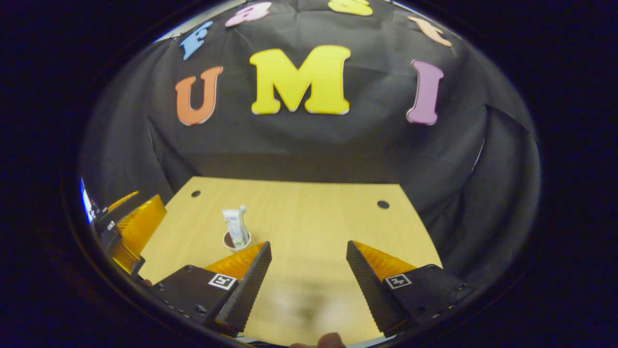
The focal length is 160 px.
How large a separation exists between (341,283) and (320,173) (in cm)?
45.0

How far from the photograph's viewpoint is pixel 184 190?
2.165 ft

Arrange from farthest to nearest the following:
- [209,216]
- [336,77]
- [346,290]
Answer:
[209,216], [336,77], [346,290]

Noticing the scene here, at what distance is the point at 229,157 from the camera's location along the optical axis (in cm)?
59.8

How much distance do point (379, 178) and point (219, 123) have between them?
2.256 ft

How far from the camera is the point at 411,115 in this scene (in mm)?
419

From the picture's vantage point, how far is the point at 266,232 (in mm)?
477

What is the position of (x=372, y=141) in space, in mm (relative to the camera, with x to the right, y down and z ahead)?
(230, -190, 509)

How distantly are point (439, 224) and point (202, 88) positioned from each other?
1464 millimetres

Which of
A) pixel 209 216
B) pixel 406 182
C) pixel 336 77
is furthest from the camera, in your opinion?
pixel 406 182

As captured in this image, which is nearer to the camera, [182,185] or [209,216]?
[209,216]

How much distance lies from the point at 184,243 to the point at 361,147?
28.99 inches

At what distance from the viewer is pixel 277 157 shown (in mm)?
582

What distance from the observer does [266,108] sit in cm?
46.1

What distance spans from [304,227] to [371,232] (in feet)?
0.713

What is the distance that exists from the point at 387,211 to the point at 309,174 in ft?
1.123

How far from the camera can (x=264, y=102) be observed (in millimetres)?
449

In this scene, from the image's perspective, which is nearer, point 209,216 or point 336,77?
point 336,77

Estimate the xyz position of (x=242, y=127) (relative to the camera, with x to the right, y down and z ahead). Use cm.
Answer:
(-23.8, -25.8, 51.2)

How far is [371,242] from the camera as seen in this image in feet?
1.406

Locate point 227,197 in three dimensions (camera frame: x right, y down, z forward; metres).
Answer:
(-0.344, 0.040, 0.625)

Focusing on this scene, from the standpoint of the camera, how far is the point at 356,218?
518mm

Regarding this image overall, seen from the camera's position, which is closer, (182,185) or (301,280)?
(301,280)
